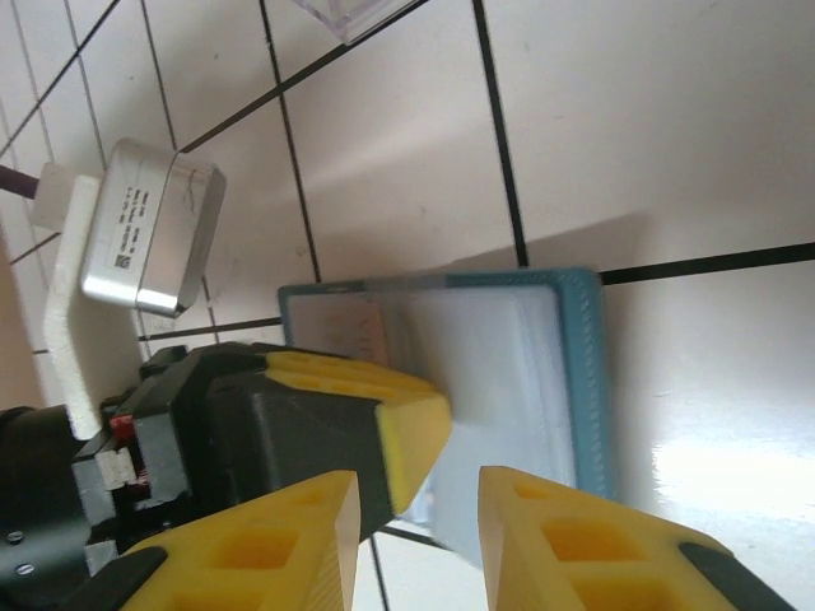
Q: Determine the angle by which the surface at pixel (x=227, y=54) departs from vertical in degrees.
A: 90
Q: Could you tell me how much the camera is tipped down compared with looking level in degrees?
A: 49
